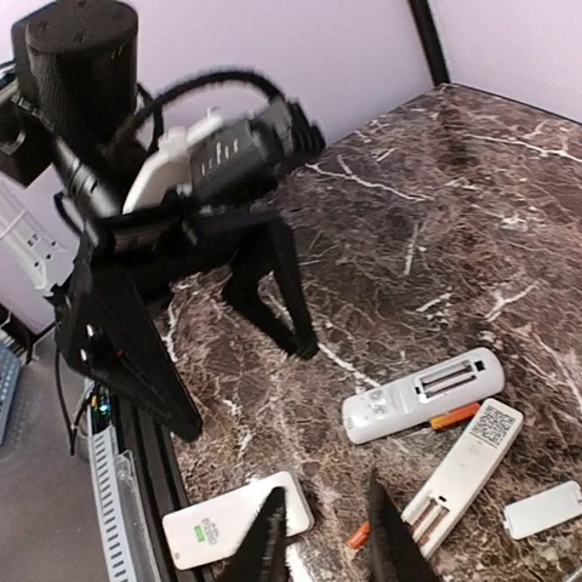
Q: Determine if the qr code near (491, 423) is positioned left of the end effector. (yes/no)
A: no
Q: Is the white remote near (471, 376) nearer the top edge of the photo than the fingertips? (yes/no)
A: yes
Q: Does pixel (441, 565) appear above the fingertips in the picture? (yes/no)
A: no
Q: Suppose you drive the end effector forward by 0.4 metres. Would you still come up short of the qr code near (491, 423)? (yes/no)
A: no
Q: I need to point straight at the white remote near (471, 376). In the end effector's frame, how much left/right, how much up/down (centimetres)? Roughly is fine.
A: 12 centimetres right; 12 centimetres down
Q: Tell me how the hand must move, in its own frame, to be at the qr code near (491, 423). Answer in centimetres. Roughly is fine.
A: 13 centimetres right; 13 centimetres down; 16 centimetres forward
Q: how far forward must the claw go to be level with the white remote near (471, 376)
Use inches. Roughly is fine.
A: 8 inches
